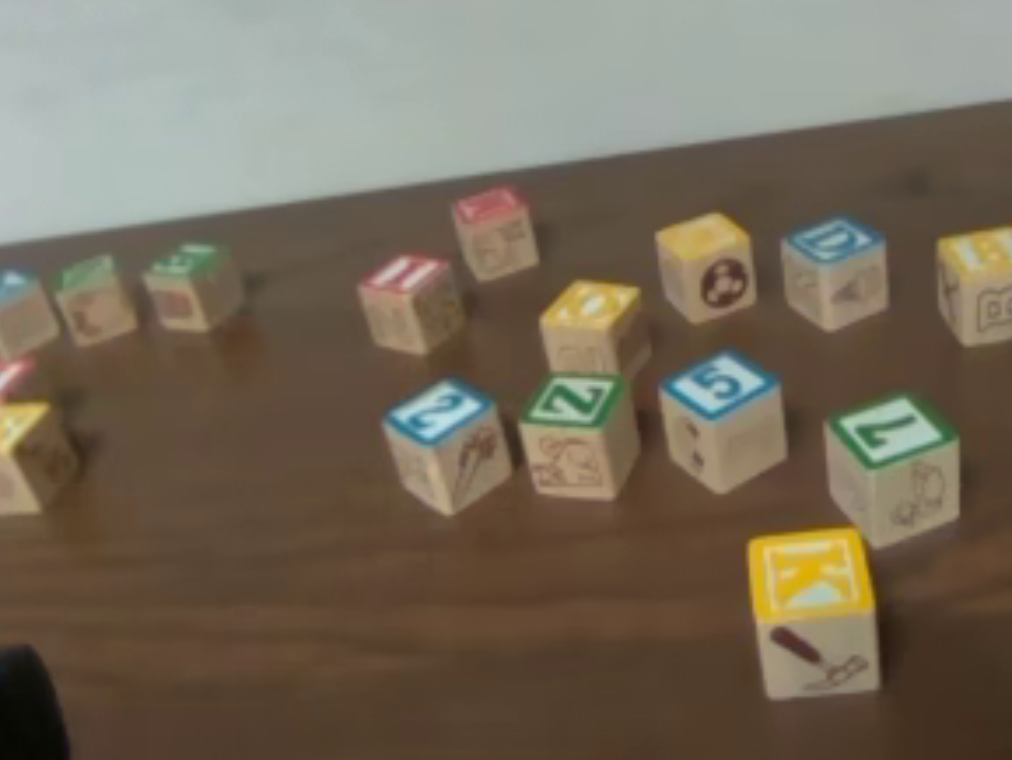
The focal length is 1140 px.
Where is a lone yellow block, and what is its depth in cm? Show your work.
Location: (810, 614)
Edge pixels: (805, 534), (824, 694)
Span in the image = √((824 - 805)² + (694 - 534)²) = 161 px
Physical span ≈ 4.1 cm
Distance from the camera = focal length × physical span / span in the image = 1140 × 4.1 / 161 = 29.0 cm
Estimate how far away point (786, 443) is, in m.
0.380
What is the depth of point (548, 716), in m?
0.309
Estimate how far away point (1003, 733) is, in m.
0.280
